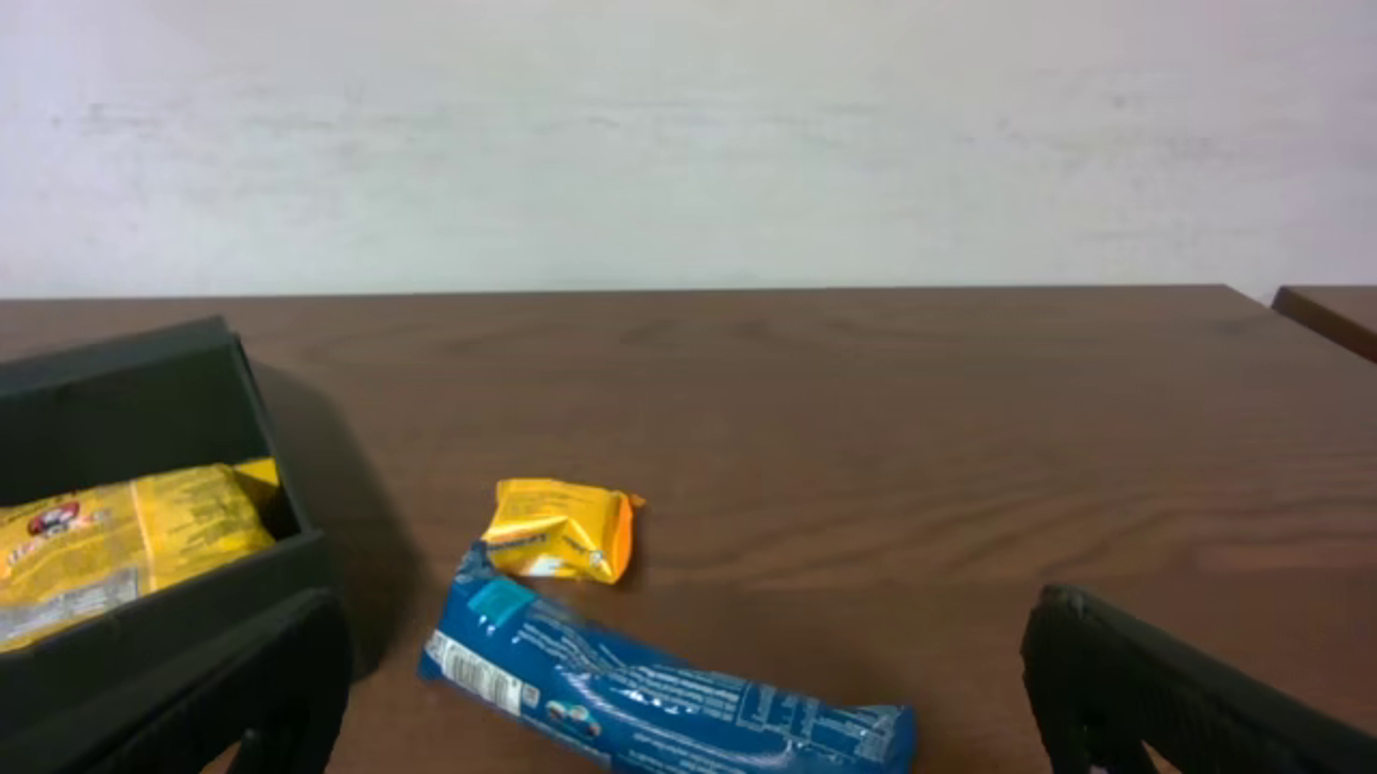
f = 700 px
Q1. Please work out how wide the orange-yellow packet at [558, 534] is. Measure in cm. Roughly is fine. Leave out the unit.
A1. 4

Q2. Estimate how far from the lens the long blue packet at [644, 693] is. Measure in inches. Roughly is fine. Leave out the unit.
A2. 9

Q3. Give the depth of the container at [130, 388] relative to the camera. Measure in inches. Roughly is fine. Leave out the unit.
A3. 13

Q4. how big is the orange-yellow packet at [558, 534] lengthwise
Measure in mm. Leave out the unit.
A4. 64

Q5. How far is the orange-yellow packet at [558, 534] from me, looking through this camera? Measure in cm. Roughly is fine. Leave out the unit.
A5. 31

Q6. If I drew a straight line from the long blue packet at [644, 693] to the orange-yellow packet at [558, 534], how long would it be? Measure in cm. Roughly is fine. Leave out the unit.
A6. 10

